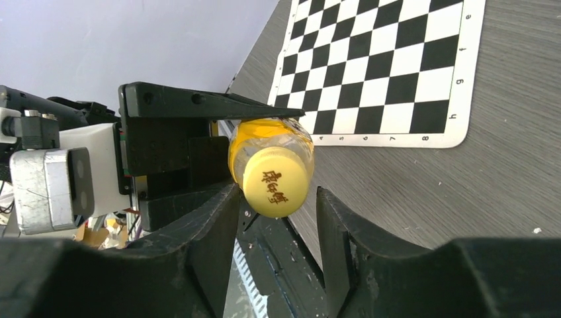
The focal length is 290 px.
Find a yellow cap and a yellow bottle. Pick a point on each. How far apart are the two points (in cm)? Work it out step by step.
Yellow cap: at (275, 185), depth ≈ 12.6 cm
Yellow bottle: at (285, 162), depth ≈ 12.4 cm
Gap in the image plane ≈ 1.1 cm
Depth gap = 12.6 - 12.4 = 0.2 cm
Distance = √(gap in the image plane² + depth gap²) = √(1.1² + 0.2²) = 1.1 cm
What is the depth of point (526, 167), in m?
0.235
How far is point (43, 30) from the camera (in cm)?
53.8
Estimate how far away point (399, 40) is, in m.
0.355
